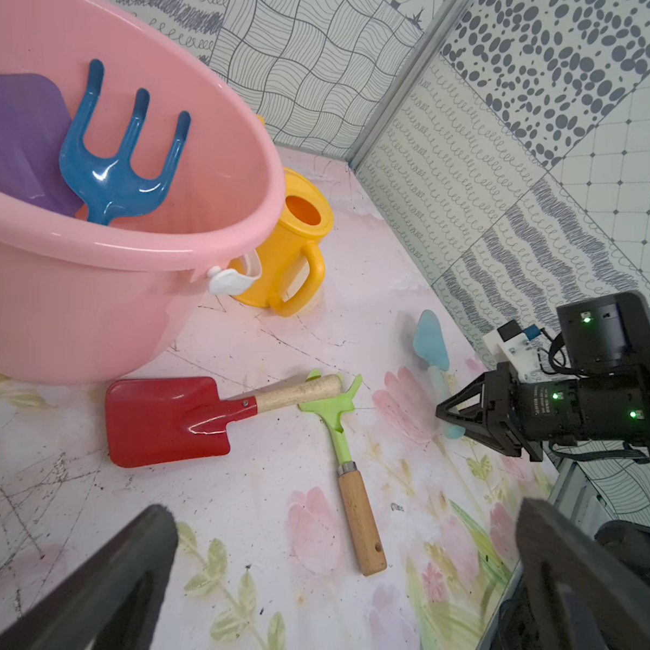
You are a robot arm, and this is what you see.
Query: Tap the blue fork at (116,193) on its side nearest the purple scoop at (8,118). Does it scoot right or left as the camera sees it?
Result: Right
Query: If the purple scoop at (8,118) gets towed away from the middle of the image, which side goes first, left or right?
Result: Left
